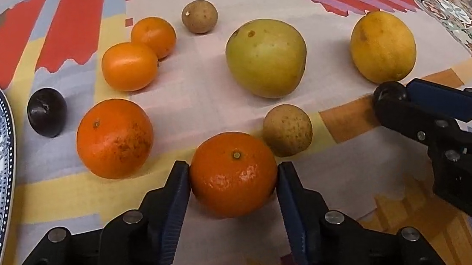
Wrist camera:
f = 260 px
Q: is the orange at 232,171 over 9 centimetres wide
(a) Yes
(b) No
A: b
